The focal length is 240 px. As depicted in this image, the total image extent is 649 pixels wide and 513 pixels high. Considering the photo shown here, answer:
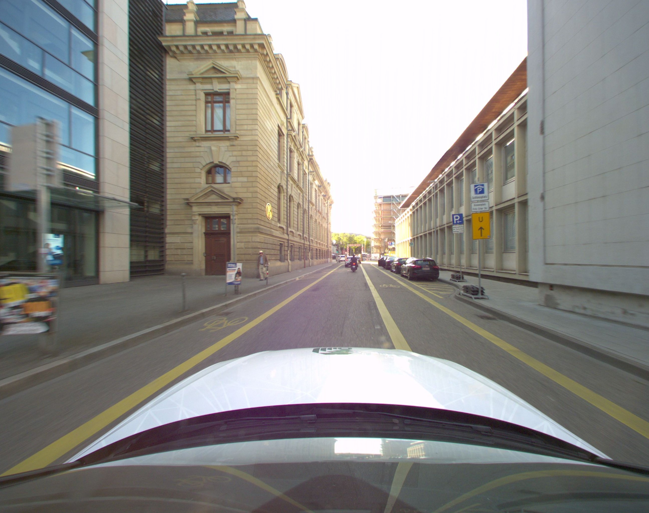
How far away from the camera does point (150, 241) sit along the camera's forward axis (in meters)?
14.9

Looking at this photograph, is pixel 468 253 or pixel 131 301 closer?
pixel 131 301

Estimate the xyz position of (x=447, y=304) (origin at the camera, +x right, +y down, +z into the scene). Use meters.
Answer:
(3.83, 1.56, 7.84)

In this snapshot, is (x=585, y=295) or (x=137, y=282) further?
(x=137, y=282)

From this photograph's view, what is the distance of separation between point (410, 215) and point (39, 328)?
37798 mm

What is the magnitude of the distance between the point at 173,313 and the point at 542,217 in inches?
402

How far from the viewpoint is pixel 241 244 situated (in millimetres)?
15814

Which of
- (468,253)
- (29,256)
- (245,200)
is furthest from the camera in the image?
(29,256)

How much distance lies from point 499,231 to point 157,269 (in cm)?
2077

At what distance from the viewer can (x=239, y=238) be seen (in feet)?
51.9

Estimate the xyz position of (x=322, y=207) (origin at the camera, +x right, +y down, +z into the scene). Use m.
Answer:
(-1.34, -9.21, 47.42)

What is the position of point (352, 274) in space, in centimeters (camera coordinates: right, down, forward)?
(186, 154, 1934)

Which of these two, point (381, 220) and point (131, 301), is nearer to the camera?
point (131, 301)

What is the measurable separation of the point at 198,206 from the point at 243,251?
13.6 ft

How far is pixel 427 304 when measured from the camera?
25.0 feet

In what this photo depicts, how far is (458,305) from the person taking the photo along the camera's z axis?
25.1 feet

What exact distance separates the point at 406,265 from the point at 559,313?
35.1ft

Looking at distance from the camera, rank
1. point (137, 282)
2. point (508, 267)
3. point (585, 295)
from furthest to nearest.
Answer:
point (508, 267) > point (137, 282) > point (585, 295)

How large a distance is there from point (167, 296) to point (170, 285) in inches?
114

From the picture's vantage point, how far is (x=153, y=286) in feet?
33.1

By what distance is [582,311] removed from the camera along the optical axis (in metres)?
5.88

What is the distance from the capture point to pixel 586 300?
5805 millimetres

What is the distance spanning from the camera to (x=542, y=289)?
701 centimetres
